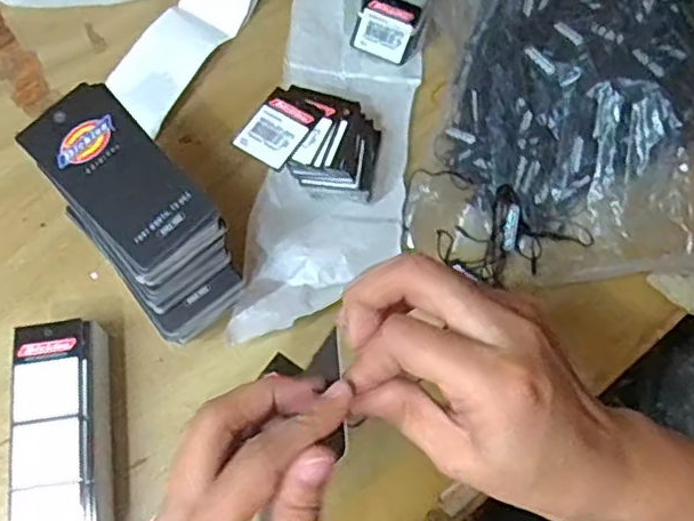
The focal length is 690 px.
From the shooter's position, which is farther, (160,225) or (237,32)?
(237,32)

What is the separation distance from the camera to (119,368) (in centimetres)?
40.6

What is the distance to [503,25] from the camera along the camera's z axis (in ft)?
1.497

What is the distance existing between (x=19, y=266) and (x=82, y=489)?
15.8 centimetres

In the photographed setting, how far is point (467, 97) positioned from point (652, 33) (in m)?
0.113

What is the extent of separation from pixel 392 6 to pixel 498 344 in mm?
297

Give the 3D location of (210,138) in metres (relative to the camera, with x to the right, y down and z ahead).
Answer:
(-0.091, -0.081, 0.459)

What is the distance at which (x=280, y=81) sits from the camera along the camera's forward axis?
0.471 meters

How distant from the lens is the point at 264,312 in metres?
0.409

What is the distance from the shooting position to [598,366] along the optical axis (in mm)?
419

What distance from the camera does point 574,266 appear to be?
422 mm

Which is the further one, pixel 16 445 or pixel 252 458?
pixel 16 445

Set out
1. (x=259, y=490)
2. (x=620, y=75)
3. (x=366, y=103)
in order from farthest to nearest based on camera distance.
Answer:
(x=366, y=103) → (x=620, y=75) → (x=259, y=490)

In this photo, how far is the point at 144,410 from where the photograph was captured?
397 mm

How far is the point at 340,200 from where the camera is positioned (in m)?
0.445

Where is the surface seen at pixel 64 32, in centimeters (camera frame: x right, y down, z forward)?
(-20.5, -16.5, 49.1)

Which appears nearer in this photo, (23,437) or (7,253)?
(23,437)

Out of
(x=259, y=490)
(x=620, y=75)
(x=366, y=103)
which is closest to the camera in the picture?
(x=259, y=490)

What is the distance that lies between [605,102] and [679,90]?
4.4 cm

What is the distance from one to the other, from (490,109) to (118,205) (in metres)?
0.235

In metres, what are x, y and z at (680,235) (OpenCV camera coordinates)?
(0.189, -0.014, 0.402)

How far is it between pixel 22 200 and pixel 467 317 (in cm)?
33.5

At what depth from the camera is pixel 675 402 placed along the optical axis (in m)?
0.748
